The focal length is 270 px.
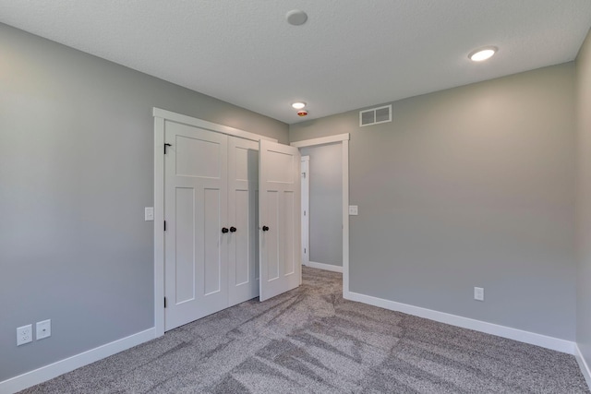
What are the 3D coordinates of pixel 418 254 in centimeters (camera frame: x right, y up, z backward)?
(136, -63, -297)

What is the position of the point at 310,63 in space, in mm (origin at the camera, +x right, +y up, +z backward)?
(128, 1122, -2248)

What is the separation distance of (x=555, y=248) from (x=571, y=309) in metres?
0.50

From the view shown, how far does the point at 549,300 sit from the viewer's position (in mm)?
2291

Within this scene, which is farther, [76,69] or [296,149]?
[296,149]

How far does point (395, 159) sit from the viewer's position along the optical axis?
3.14 metres

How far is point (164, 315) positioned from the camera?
2557 mm

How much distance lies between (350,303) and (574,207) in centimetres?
233

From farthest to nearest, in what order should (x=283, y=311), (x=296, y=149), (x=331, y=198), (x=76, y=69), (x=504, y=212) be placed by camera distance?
(x=331, y=198) → (x=296, y=149) → (x=283, y=311) → (x=504, y=212) → (x=76, y=69)

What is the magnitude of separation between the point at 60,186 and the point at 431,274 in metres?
3.45

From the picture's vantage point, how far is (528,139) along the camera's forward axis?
7.85ft

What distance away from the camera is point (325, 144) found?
12.2ft

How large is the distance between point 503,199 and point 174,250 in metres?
3.17

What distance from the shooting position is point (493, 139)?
2551 millimetres

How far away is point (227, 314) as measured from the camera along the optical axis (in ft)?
9.77

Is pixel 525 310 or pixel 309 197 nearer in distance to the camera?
pixel 525 310

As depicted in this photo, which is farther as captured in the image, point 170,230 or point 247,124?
point 247,124

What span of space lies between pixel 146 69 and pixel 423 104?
110 inches

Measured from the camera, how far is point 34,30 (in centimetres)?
184

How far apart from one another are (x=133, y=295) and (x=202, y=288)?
68 cm

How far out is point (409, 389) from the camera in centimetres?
180

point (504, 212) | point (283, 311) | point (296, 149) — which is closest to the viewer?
point (504, 212)

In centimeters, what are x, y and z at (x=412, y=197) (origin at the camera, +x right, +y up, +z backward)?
(131, -1, -302)
